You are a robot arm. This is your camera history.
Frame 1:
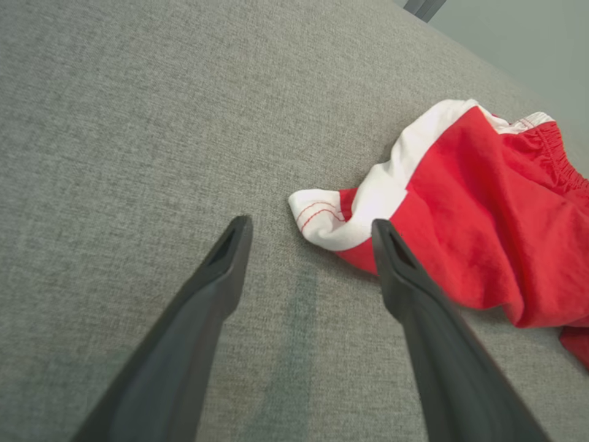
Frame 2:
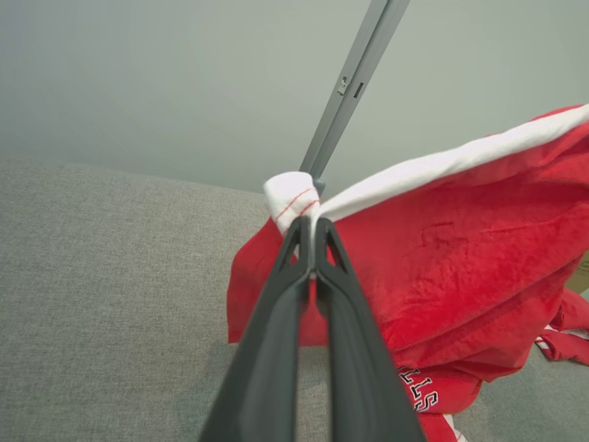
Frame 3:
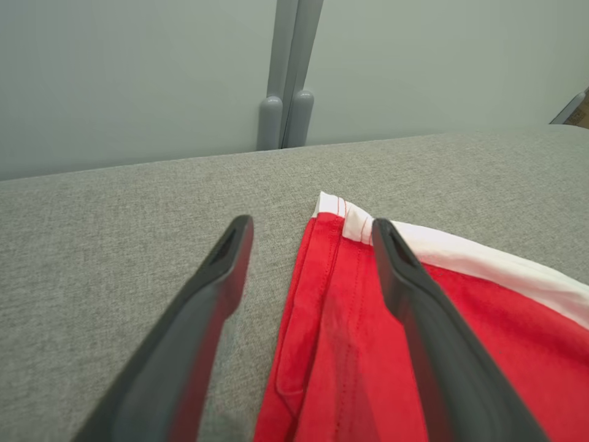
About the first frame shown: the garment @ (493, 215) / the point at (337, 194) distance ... 85 millimetres.
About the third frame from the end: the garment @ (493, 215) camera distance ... 151 millimetres.
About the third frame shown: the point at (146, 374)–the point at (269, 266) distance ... 102 millimetres.
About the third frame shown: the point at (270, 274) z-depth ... 158 millimetres.
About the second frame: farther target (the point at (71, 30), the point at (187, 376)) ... The point at (71, 30).
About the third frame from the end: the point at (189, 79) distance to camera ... 134 millimetres.
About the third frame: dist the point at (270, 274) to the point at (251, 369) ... 46 millimetres.
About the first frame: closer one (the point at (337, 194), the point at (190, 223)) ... The point at (190, 223).
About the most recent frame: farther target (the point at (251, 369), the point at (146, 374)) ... The point at (251, 369).
